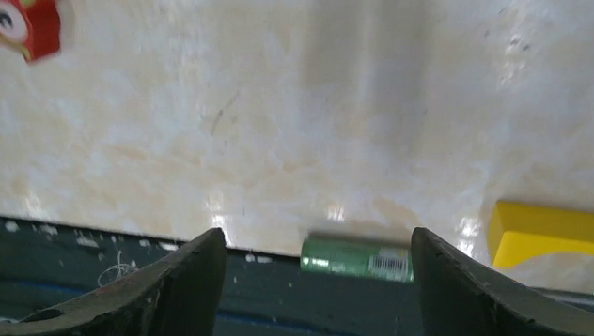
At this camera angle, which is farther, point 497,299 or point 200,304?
point 200,304

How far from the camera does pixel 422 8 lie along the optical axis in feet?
0.557

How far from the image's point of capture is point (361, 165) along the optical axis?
0.216 metres

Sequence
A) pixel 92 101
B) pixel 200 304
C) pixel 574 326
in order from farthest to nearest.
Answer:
1. pixel 92 101
2. pixel 200 304
3. pixel 574 326

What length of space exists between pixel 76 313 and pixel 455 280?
0.081 m

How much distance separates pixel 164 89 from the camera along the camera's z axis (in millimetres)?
222

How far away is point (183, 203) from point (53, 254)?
0.132 m

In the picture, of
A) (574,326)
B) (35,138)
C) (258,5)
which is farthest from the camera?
(35,138)

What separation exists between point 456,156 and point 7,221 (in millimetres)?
317

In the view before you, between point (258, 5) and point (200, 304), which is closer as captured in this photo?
point (200, 304)

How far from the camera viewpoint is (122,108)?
23.5cm

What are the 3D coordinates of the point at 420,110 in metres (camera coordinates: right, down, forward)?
(0.060, -0.028, 0.193)

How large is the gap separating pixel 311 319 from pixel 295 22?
7.89 inches

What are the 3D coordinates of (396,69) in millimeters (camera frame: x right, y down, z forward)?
(46, -45, 186)

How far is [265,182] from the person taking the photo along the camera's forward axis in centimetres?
23.8

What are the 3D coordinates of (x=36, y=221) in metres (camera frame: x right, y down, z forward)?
(-0.187, 0.038, 0.305)

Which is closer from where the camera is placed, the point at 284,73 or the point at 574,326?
the point at 574,326

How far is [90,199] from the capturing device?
281 millimetres

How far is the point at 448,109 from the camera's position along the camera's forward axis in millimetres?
189

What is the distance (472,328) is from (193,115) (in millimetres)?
181

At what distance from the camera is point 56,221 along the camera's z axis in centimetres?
30.1

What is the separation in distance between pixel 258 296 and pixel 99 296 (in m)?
0.210

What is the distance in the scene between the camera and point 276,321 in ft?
0.966
